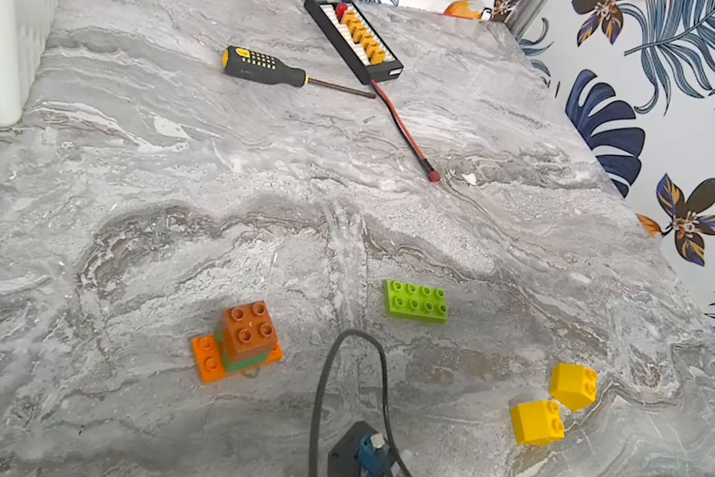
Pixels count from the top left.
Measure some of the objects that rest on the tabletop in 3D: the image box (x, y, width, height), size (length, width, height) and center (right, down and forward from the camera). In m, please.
1. yellow toy brick: [511, 400, 54, 46]; [0.041, 0.034, 0.021]; [0.164, 0.163, 0.453] m

